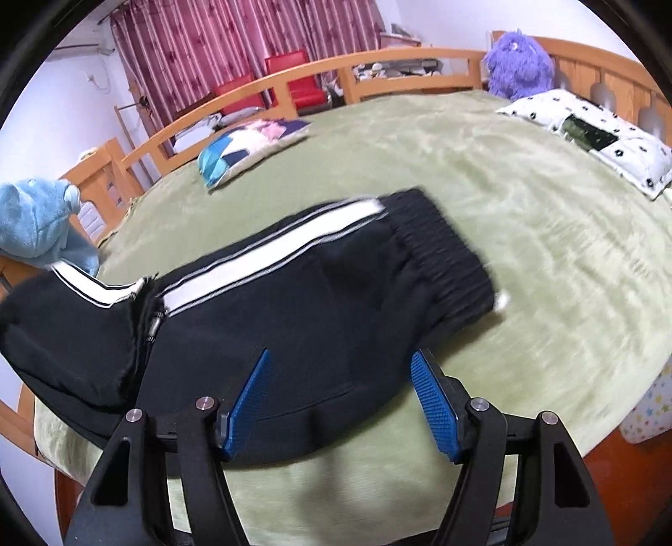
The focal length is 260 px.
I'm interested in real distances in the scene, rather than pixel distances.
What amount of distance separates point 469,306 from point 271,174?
55.4cm

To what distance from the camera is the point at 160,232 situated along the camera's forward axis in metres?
0.553

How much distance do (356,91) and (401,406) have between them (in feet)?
3.859

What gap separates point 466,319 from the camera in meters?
0.170

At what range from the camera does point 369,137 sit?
59.8 cm

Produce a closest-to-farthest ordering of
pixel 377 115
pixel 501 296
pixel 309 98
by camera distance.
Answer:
pixel 501 296
pixel 377 115
pixel 309 98

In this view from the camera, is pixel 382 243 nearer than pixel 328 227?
Yes

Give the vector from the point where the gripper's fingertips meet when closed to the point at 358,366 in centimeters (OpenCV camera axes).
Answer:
(1.2, 2.2, 5.7)

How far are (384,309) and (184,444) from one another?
17.0 cm

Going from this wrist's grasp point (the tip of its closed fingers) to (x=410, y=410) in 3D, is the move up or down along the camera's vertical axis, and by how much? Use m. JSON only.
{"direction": "down", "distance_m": 0.056}

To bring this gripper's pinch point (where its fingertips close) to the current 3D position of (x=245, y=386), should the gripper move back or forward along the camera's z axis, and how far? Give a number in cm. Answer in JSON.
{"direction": "back", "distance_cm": 4.4}

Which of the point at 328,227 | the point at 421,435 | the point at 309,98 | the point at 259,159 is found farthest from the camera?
the point at 309,98

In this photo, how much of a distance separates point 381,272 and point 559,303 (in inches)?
7.17

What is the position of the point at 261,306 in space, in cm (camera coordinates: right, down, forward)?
(-8.1, 2.0, 25.4)

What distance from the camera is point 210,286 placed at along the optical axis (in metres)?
0.288

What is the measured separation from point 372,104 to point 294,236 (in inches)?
35.87

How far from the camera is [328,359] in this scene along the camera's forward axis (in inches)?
7.81

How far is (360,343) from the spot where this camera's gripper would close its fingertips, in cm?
7.3

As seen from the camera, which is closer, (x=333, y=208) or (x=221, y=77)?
(x=333, y=208)

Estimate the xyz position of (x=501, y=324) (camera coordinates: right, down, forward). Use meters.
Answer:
(0.139, 0.032, 0.194)

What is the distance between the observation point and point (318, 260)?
0.254 m

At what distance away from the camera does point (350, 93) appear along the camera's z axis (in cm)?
89.3

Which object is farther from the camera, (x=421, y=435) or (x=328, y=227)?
(x=328, y=227)

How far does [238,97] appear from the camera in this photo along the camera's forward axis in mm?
812

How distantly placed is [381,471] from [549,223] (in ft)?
1.121

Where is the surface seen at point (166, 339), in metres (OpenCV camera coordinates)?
(-0.202, 0.061, 0.245)

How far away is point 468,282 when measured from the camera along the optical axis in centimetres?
17.2
